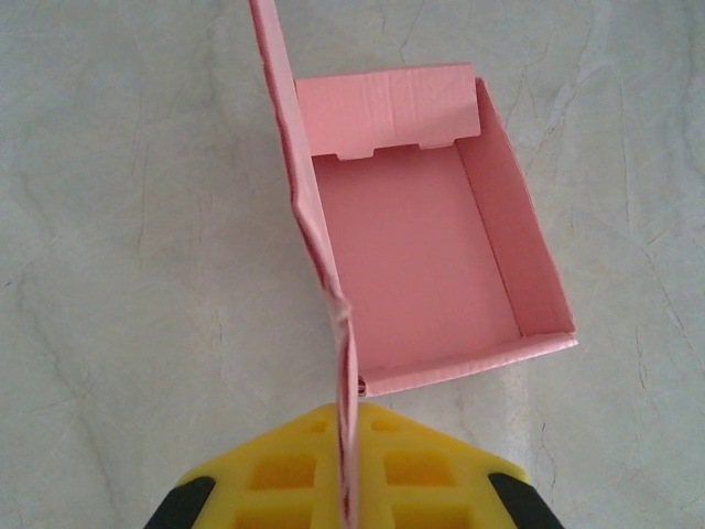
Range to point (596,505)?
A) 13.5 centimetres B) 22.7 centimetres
B) 22.7 centimetres
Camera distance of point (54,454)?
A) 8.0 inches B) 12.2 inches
A) 8.0 inches
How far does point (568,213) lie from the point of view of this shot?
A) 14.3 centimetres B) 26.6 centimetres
B) 26.6 centimetres
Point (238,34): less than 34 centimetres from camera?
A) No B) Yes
B) Yes
